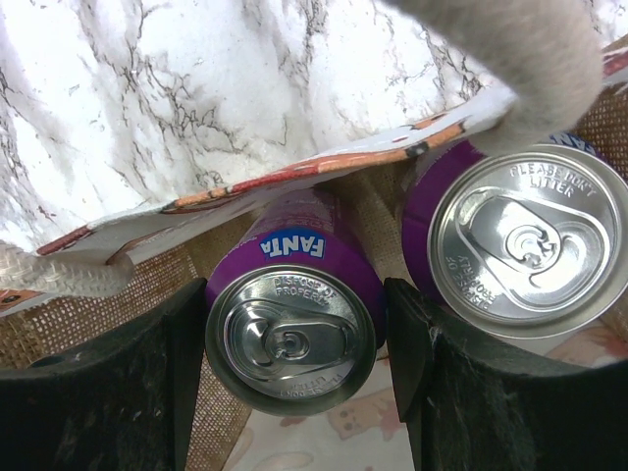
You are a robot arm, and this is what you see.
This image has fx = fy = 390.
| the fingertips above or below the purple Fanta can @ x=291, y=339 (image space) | above |
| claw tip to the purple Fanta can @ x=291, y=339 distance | 4 centimetres |
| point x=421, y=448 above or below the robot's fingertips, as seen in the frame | below |
